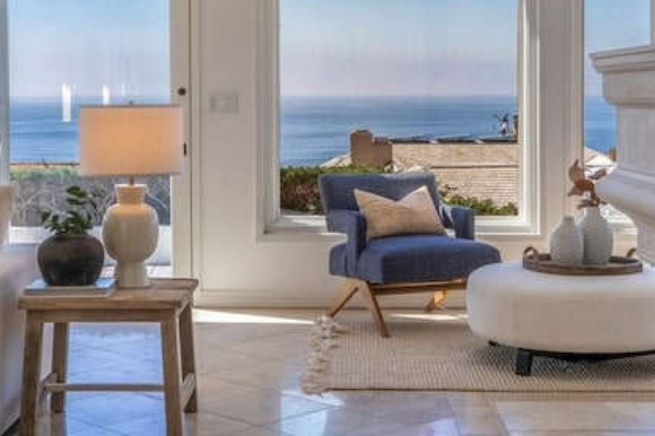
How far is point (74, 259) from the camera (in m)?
3.480
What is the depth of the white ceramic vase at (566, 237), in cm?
456.6
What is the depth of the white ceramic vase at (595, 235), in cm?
459.8
